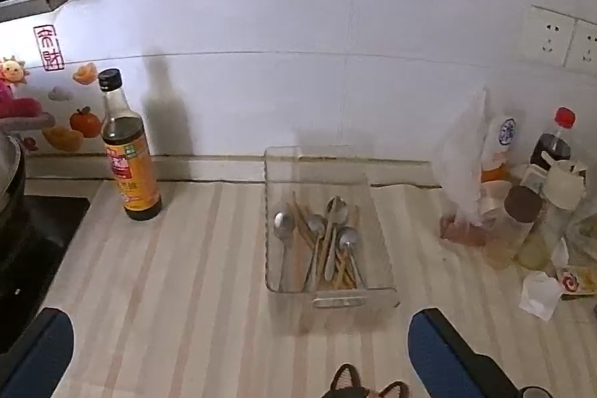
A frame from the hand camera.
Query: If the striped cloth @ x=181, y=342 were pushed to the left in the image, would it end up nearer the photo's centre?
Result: no
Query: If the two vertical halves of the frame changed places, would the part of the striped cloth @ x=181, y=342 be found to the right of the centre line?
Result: yes
